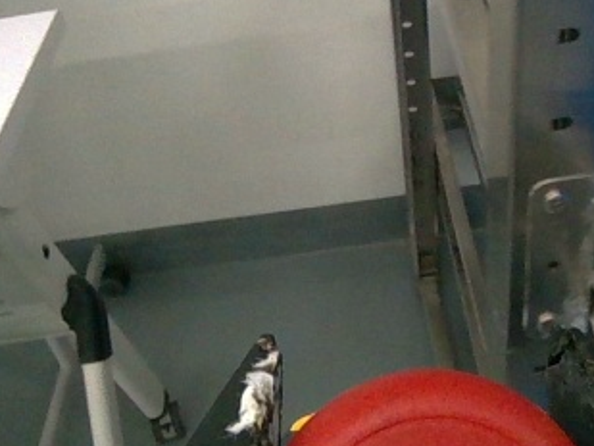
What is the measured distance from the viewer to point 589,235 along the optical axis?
437 mm

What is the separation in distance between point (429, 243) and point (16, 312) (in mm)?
632

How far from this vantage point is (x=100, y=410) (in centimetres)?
92.0

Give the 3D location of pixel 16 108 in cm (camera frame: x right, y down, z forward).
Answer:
(-25.6, -10.5, 72.8)

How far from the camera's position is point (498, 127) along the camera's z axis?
0.41m

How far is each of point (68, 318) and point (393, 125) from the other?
2.128ft

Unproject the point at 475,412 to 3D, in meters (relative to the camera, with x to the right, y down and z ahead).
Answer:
(0.018, 0.019, 0.078)

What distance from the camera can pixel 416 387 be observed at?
0.08m

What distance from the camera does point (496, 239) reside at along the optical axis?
462 millimetres

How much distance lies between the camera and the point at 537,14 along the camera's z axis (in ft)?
1.14

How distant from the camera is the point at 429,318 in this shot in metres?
1.27

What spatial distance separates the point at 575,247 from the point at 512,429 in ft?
1.28

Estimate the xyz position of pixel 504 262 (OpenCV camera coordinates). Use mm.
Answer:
(126, 24, 464)

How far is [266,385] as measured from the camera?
0.08 meters

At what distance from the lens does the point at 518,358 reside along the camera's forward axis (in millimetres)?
513

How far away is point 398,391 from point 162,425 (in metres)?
1.21

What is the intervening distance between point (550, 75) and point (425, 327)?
998mm
